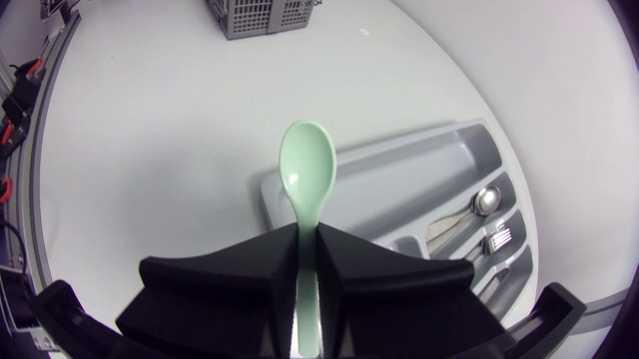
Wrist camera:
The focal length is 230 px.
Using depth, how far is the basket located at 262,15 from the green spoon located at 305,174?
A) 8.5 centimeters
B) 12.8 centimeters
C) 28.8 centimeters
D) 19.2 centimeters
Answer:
C
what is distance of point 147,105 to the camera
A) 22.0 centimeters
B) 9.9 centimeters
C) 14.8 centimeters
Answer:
A
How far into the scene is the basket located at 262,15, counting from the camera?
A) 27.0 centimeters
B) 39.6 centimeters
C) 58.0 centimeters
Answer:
A
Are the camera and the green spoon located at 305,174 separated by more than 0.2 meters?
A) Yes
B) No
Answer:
B
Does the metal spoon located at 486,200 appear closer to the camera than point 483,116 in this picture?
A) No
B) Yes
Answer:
B
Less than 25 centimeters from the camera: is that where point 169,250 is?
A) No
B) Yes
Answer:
B
